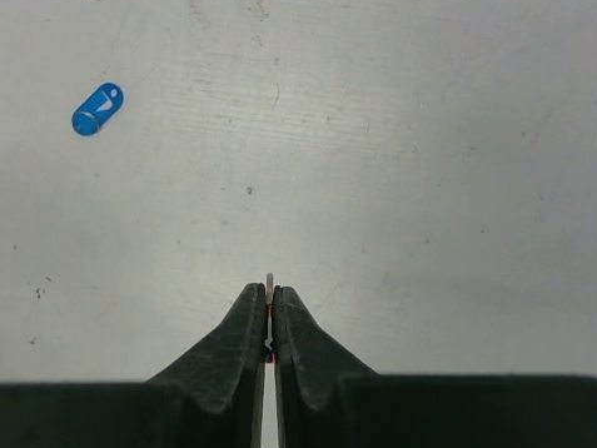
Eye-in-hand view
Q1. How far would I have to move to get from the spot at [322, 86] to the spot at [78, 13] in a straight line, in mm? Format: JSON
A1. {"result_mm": 195}

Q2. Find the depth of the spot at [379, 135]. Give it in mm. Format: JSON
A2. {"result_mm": 347}

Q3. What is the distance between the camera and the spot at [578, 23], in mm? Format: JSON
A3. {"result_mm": 322}

